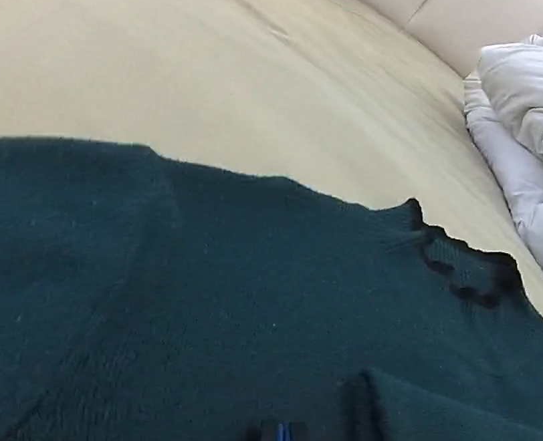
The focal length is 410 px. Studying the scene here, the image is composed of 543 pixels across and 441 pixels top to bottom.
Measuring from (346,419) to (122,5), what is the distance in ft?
1.02

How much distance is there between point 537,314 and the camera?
0.24 m

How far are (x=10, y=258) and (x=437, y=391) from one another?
167 mm

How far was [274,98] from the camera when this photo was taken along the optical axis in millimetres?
270

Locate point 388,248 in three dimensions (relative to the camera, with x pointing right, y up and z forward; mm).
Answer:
(58, -13, 199)

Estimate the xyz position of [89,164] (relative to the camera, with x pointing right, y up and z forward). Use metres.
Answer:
(-0.062, 0.022, 0.133)

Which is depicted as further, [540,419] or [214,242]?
[540,419]

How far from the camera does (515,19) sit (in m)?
1.25

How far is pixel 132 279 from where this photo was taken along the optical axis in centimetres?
11.4

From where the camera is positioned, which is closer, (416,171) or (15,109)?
(15,109)

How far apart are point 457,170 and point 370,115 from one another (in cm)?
15.0

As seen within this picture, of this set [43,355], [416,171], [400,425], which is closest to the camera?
[43,355]

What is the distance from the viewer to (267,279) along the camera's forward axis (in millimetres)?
141

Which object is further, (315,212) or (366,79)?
(366,79)

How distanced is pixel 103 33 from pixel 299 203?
0.17 meters

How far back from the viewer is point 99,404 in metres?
0.09

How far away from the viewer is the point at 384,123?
1.250 ft

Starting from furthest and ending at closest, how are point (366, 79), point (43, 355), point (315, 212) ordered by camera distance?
1. point (366, 79)
2. point (315, 212)
3. point (43, 355)

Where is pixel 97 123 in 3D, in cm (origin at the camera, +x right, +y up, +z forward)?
(-7.2, 4.5, 16.0)

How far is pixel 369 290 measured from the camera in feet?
0.55

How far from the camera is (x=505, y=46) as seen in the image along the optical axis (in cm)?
57.1

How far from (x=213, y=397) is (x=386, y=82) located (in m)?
0.54

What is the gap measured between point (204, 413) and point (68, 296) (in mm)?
48
